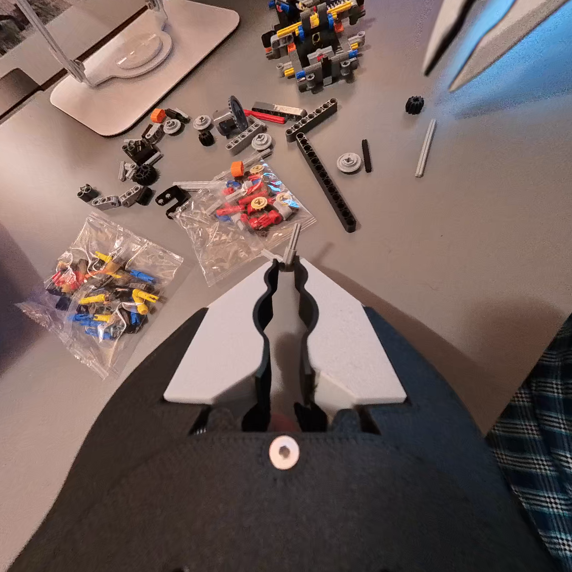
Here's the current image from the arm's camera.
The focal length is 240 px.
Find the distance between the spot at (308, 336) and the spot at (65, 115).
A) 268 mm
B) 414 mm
B) 414 mm
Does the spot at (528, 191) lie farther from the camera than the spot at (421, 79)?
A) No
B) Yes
A) No
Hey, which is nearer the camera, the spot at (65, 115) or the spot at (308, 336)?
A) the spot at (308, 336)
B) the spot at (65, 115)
A) the spot at (308, 336)
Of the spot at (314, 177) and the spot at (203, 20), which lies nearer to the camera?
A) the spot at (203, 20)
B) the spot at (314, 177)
B) the spot at (314, 177)
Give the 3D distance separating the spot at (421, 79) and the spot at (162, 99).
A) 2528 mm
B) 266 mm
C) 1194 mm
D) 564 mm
B) 266 mm
